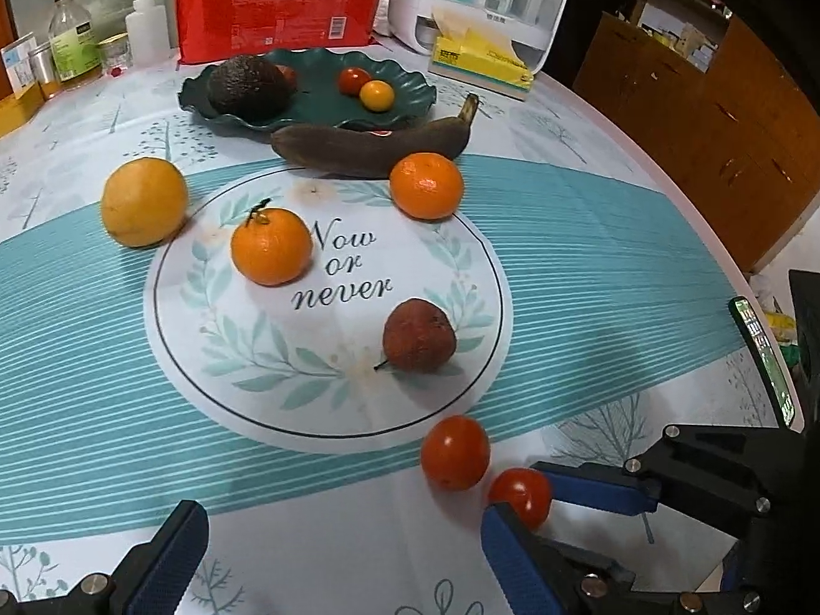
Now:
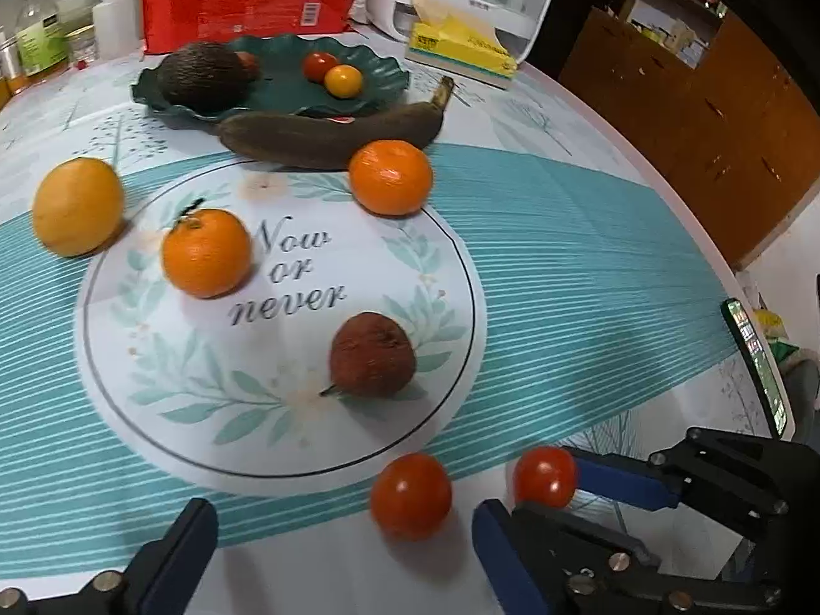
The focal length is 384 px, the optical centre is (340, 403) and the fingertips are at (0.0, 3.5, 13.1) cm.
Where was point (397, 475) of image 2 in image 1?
[444, 432]
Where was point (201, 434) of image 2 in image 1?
[270, 401]
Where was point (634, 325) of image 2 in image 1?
[646, 318]
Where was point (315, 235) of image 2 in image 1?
[363, 235]
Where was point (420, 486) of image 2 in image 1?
[464, 442]
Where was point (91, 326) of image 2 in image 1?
[161, 308]
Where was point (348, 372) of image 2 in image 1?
[401, 346]
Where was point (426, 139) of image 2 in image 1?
[456, 151]
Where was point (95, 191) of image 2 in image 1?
[165, 188]
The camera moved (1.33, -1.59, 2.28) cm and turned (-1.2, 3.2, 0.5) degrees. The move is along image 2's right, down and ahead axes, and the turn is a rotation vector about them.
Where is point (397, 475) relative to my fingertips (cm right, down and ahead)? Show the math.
Same point in image 1: (444, 432)
Lens distortion: small
Corrected for the turn = (444, 432) rotated by (1.2, -3.2, -0.5) degrees = (421, 423)
Shift in y = 423 − 475 = -52 px
Pixels from centre = 423 − 403 = 20 px
Depth = (focal length × move down − pixels from centre × move ahead) ÷ shift = (384 × (-1.59) − 20 × 2.28) ÷ (-52) = (-610.56 − 45.6) ÷ (-52) = -656.16 ÷ (-52) = 12.6 cm
Right of the camera = (x − centre x) × depth ÷ focal length = (397 − 340) × 12.6 ÷ 384 = 1.9 cm
Down from the camera = (y − centre y) × depth ÷ focal length = (475 − 403) × 12.6 ÷ 384 = 2.4 cm
From the fingertips = (right, down, depth) − fingertips = (1.9, 2.4, 12.6) − (0.0, 3.5, 13.1) = (1.9, -1.1, -0.5) cm
Between the fingers? maybe
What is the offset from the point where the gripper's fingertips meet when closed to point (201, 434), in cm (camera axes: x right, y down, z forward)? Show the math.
Same point in image 1: (270, 401)
Lens distortion: too large to triangulate
Estimated depth ≈ 13.7 cm
Right of the camera ≈ -5.2 cm
Down from the camera ≈ 1.2 cm
From the fingertips = (right, down, depth) − fingertips = (-5.2, 1.2, 13.7) − (0.0, 3.5, 13.1) = (-5.2, -2.3, 0.6) cm
Between the fingers? no
